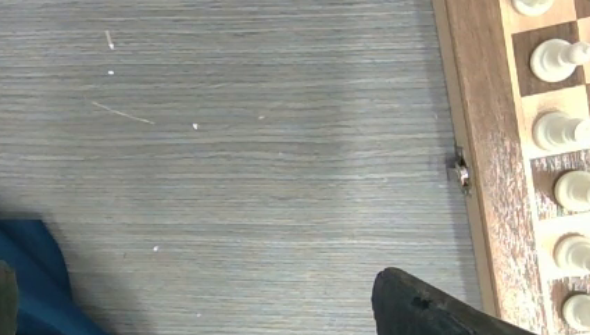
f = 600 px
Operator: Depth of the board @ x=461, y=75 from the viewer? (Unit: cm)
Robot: approx. 31.1 cm
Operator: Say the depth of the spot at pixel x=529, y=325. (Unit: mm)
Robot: approx. 320 mm
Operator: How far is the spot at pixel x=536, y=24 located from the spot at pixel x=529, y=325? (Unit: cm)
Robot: approx. 14.8 cm
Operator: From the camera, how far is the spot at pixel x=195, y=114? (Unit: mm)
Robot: approx. 331 mm
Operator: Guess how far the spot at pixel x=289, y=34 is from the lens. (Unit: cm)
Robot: approx. 33.0 cm
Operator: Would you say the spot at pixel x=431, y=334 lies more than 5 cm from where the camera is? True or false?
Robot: true
